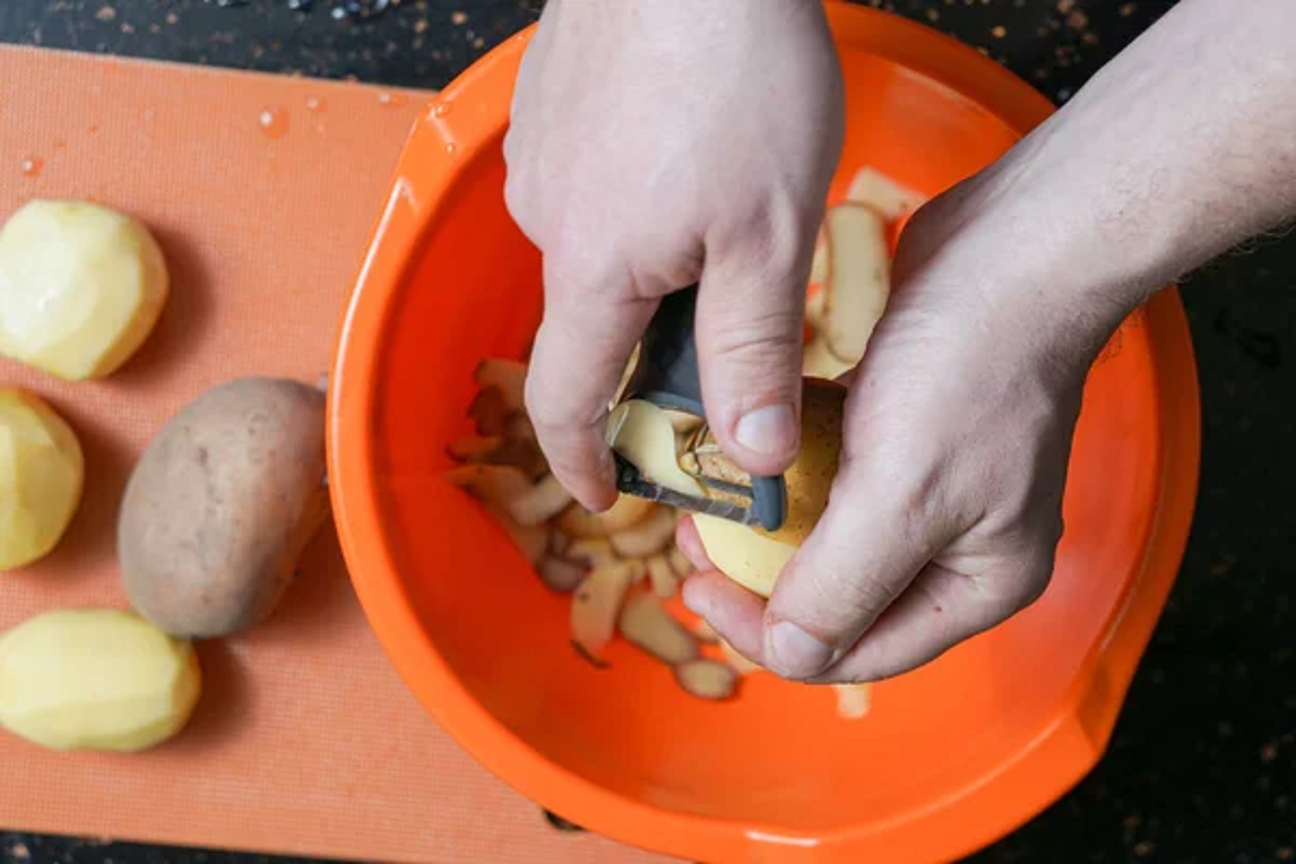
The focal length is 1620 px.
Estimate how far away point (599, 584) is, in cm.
57.5
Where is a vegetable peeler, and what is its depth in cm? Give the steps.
Pixel: (685, 394)
Edge pixels: (653, 316), (735, 521)
Size in pixels = sqrt((735 - 653)^2 + (521 - 316)^2) = 221 px
Real size: about 5.4 cm
Depth = focal length * real size / size in pixels = 1620 * 5.4 / 221 = 39.6 cm
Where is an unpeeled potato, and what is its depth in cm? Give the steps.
Pixel: (225, 506)
Edge pixels: (163, 629), (288, 381)
Size in pixels = sqrt((288 - 163)^2 + (629 - 381)^2) = 278 px
Real size: about 9.2 cm
Depth = focal length * real size / size in pixels = 1620 * 9.2 / 278 = 53.6 cm
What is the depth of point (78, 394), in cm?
58.4
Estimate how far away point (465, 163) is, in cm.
46.6
